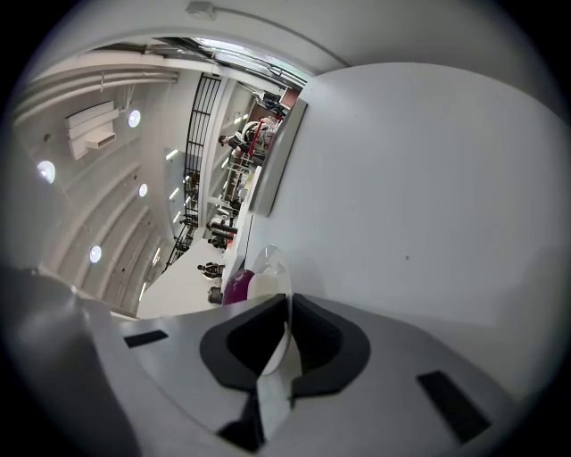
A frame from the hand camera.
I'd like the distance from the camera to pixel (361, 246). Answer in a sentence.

The depth is 85 millimetres.

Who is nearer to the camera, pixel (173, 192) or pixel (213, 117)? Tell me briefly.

pixel (213, 117)

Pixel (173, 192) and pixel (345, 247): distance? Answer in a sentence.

My estimate is 7387 millimetres.

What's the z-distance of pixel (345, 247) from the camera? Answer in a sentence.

Pixel (345, 247) sits about 99 millimetres away.

